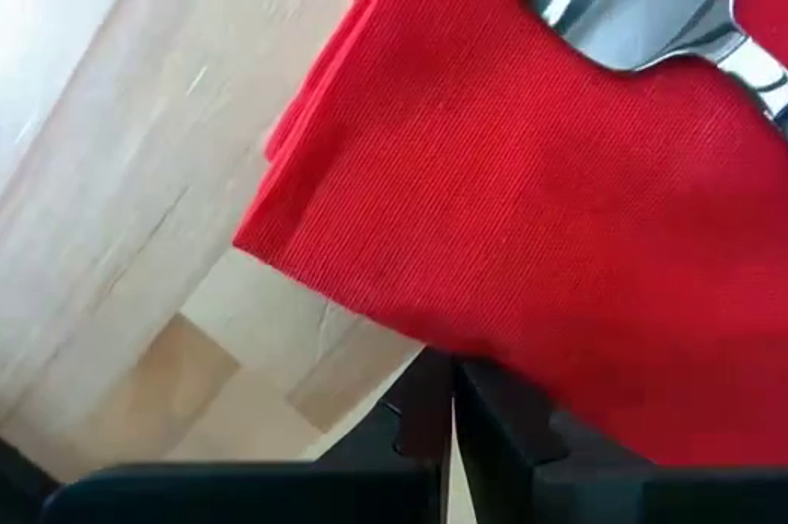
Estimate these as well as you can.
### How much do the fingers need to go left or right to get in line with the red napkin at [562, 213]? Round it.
2 cm to the right

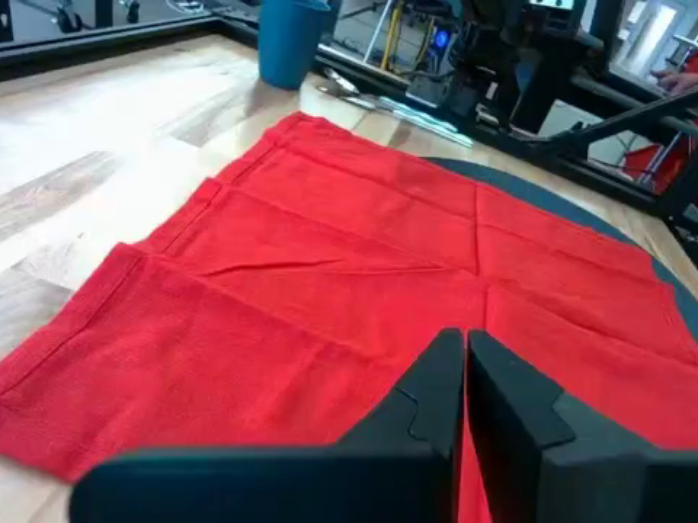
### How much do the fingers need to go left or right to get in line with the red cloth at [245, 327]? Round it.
11 cm to the left

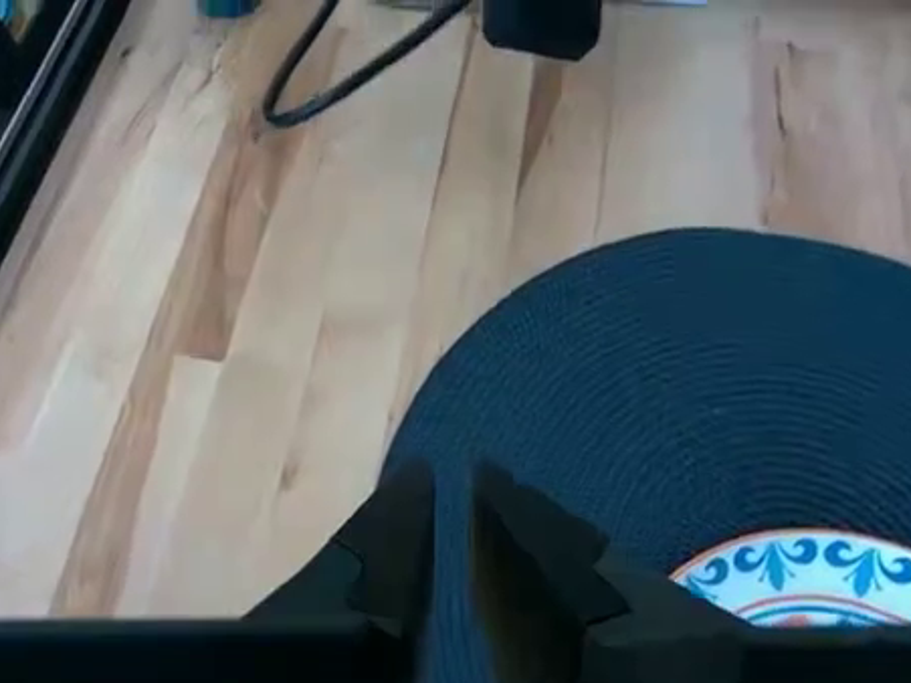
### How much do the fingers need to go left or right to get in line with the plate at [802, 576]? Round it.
17 cm to the right

